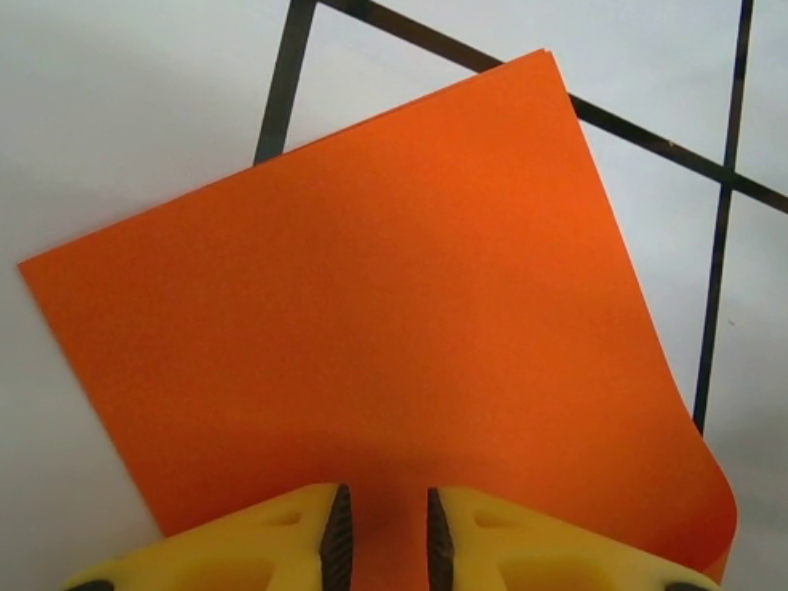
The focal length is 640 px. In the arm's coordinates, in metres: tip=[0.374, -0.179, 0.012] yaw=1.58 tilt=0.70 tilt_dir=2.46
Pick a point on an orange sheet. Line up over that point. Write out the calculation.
Orange sheet: at (399, 308)
Where the gripper would land: (374, 506)
Error right in the picture: about 0.004 m
Error up in the picture: about 0.031 m
Picture right, in the arm's axes = (cos(yaw), sin(yaw)) = (cos(1.58), sin(1.58)) = (-0.009, 1.000)
Picture up, in the arm's axes = (-sin(yaw), cos(yaw)) = (-1.000, -0.009)
Move = error right * picture right + error up * picture up = 0.004 * (-0.009, 1.000) + 0.031 * (-1.000, -0.009) = (-0.031, 0.004) m
New position = tip + move = (0.374, -0.179) + (-0.031, 0.004) = (0.343, -0.175) m
Length of the move = sqrt((-0.031)^2 + 0.004^2) = 0.031 m
Already lined up (within 0.02 m)? 0.031 >= 0.02, so no
